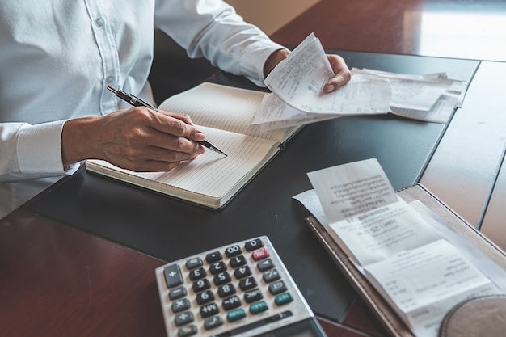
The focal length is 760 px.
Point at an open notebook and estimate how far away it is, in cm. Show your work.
Position in the image: (210, 165)
Edge pixels: (134, 184), (297, 128)
Size in the image = sqrt((297 - 134)^2 + (184 - 128)^2) = 172 px
Real size ≈ 20.2 cm
Depth = focal length * real size / size in the image = 760 * 20.2 / 172 = 89.3 cm
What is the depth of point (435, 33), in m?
1.167
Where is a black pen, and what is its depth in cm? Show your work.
Position in the image: (147, 105)
Edge pixels: (107, 86), (226, 155)
Size in the image = sqrt((226 - 107)^2 + (155 - 86)^2) = 138 px
Real size ≈ 16.6 cm
Depth = focal length * real size / size in the image = 760 * 16.6 / 138 = 91.4 cm
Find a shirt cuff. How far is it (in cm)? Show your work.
Position in the image: (41, 149)
Edge pixels: (40, 124), (43, 175)
Size in the image = sqrt((43 - 40)^2 + (175 - 124)^2) = 51 px
Real size ≈ 6.0 cm
Depth = focal length * real size / size in the image = 760 * 6.0 / 51 = 89.4 cm
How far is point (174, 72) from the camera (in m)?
1.215
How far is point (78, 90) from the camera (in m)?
1.009
